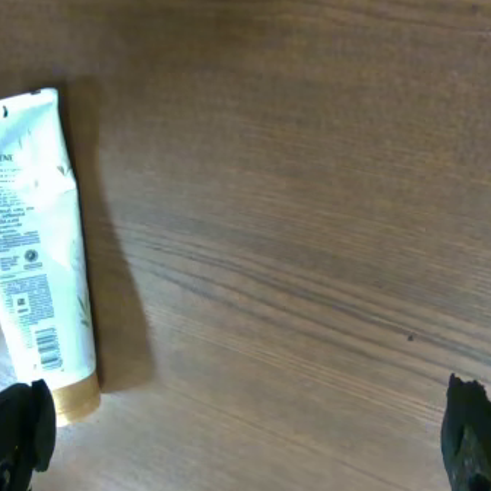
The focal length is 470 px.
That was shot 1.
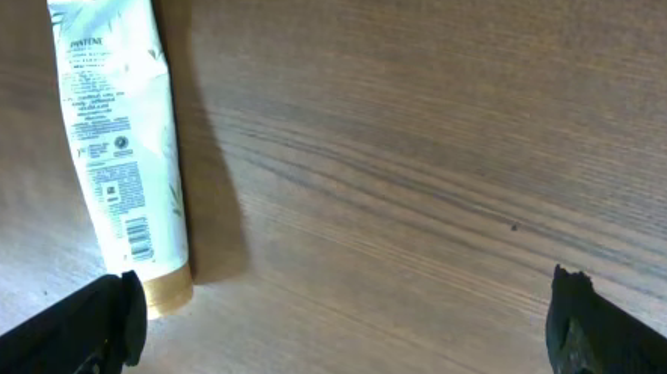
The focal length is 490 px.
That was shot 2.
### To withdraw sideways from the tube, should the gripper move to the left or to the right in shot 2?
Right.

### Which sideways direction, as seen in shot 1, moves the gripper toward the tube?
Left.

